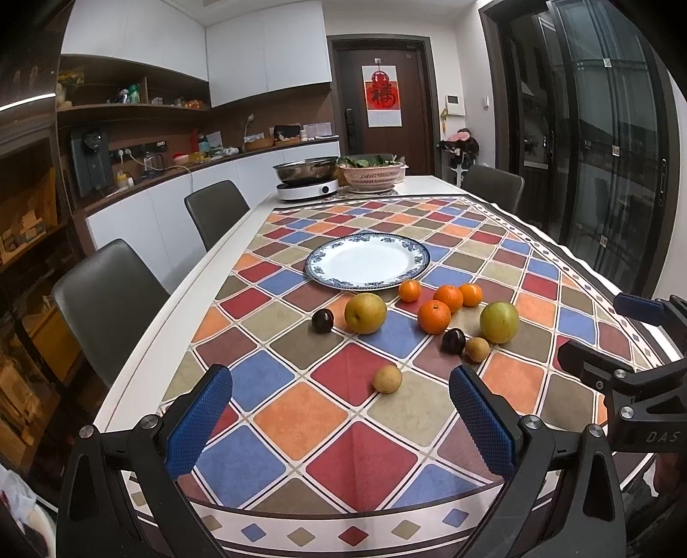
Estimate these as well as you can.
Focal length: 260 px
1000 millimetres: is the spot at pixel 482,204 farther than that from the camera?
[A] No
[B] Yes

A

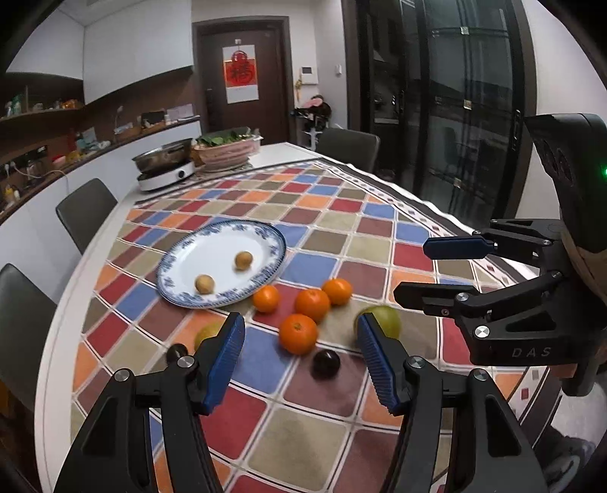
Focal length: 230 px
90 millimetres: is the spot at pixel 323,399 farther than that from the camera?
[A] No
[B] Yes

B

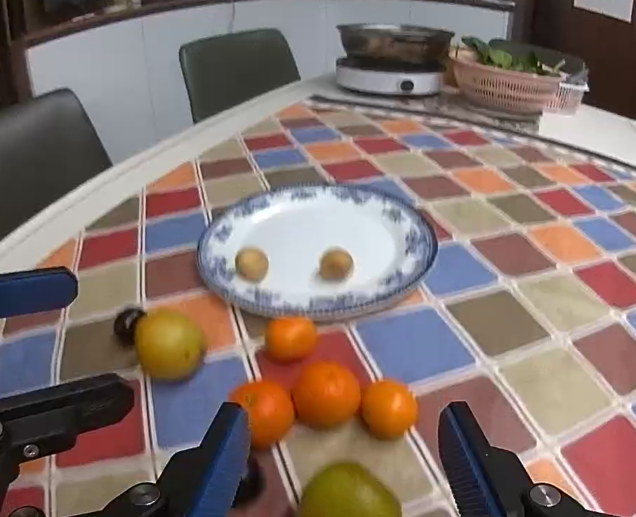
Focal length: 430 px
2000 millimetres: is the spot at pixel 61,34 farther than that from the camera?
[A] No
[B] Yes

A

